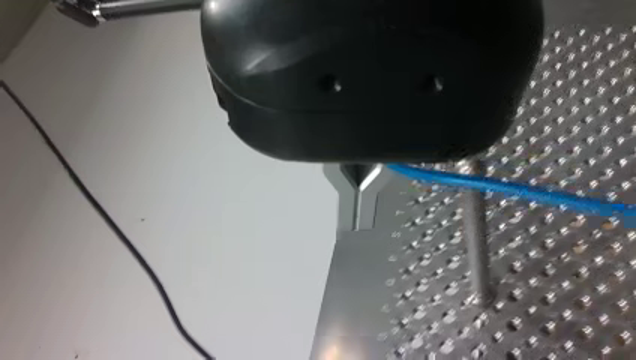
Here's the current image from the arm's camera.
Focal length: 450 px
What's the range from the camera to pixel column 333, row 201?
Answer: Looks like 0.390 m.
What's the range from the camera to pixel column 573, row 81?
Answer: Looks like 0.379 m.
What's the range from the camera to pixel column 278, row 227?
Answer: Looks like 0.394 m.
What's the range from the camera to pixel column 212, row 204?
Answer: Looks like 0.432 m.
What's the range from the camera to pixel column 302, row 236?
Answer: Looks like 0.381 m.
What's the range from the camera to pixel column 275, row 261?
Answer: Looks like 0.376 m.
